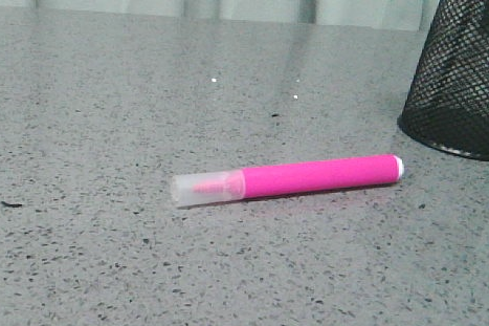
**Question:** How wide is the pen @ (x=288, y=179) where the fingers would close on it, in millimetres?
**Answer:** 16

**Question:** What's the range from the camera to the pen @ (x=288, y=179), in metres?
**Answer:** 0.261

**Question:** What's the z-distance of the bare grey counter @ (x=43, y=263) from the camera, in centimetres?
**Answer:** 20.9

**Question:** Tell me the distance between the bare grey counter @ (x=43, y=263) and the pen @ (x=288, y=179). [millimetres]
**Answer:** 127

